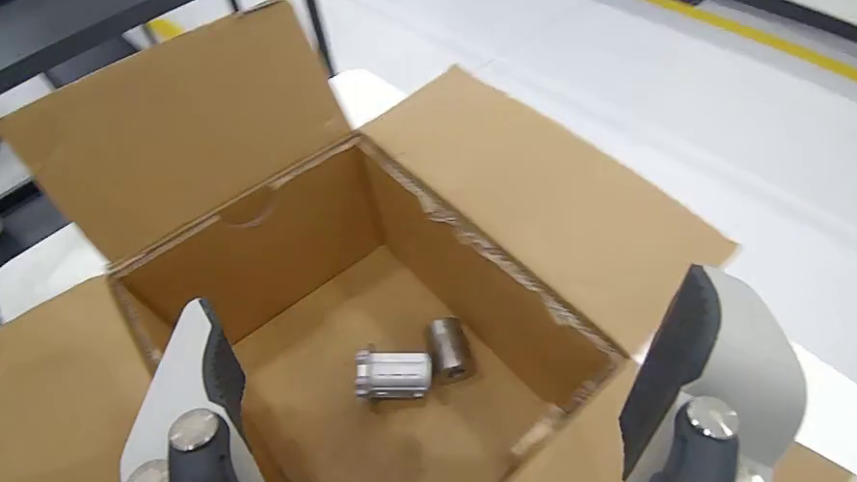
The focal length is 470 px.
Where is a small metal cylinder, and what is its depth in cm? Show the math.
Position in the image: (445, 338)
Opposite edges: (442, 318), (457, 379)
Apparent size = sqrt((457 - 442)^2 + (379 - 318)^2) = 63 px
Real size ≈ 5.6 cm
Depth = focal length * real size / apparent size = 470 * 5.6 / 63 = 41.8 cm
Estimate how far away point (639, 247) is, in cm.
32.4
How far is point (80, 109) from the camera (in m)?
0.308
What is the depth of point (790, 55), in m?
1.775
